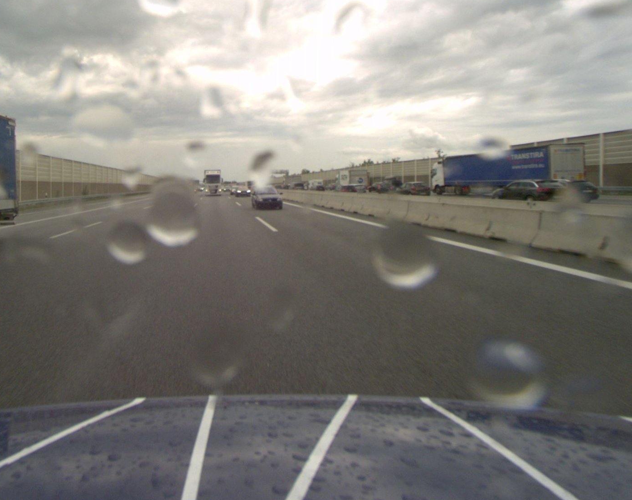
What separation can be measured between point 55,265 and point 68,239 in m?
4.89

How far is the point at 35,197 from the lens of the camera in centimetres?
3768

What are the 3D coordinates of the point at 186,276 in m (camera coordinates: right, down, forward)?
(-2.43, 0.51, 7.42)

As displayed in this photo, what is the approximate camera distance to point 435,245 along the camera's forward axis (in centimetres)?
1150

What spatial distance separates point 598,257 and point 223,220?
13.5 m

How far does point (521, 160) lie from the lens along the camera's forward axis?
37184mm

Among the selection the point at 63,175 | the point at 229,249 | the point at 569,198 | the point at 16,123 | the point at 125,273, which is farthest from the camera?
the point at 63,175

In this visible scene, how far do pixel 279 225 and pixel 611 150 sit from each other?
42235 mm

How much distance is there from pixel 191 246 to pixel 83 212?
18873 mm

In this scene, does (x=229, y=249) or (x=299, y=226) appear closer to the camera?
(x=229, y=249)

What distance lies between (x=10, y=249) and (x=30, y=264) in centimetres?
295

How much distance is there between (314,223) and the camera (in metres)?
17.0

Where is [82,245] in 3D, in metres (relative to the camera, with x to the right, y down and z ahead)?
(-6.92, -0.05, 11.06)

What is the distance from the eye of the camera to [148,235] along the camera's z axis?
1331 cm

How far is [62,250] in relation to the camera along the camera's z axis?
32.5 ft

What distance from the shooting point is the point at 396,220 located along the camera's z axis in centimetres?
1664

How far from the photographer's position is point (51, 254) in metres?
9.34

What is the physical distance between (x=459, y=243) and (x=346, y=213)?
10.4 meters

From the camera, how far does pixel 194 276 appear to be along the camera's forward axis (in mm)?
7428

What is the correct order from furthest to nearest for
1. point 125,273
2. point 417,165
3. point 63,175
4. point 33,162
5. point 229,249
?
1. point 417,165
2. point 63,175
3. point 33,162
4. point 229,249
5. point 125,273

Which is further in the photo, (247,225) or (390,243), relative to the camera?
(247,225)

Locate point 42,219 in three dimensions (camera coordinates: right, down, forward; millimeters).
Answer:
(-14979, -1425, 19800)

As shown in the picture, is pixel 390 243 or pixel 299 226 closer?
pixel 390 243
